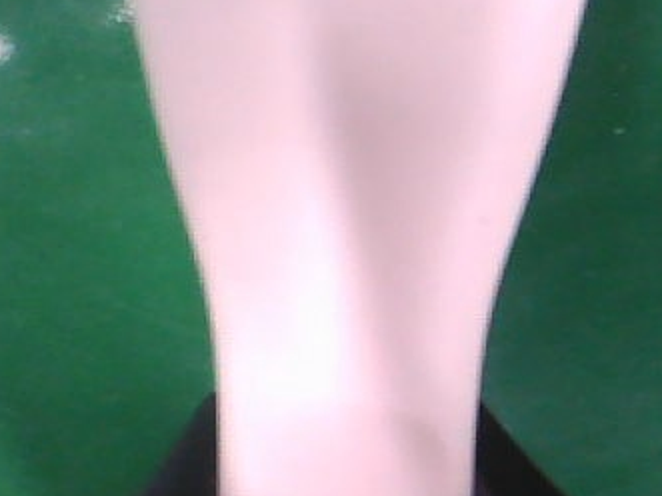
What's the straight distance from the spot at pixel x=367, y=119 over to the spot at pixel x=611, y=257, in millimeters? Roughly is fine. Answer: 77 mm
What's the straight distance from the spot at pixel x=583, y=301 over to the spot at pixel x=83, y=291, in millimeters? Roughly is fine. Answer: 77 mm
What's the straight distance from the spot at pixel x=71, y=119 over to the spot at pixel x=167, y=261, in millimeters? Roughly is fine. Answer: 26 mm
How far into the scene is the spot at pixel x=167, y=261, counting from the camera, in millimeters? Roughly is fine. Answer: 151 mm
